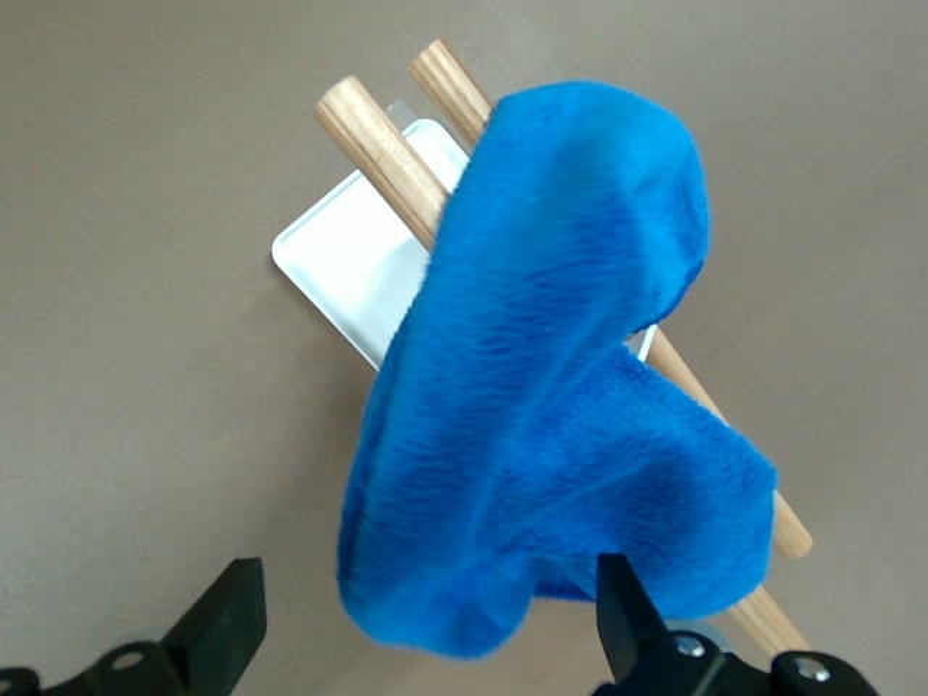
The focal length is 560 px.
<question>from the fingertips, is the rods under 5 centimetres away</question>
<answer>No.</answer>
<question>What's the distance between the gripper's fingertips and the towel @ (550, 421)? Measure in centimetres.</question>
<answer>It's 6.1 centimetres.</answer>
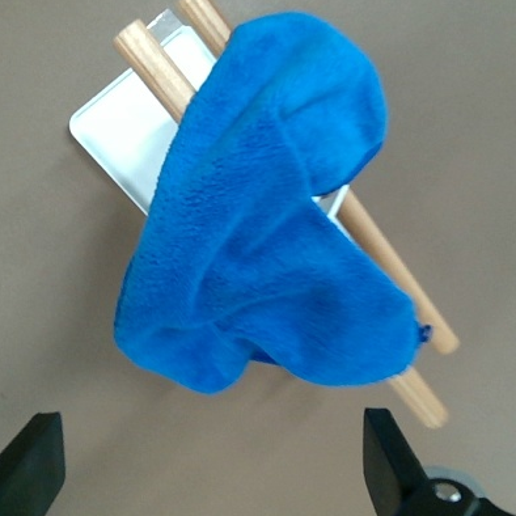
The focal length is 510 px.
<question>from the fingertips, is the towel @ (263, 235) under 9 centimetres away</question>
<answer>Yes.</answer>
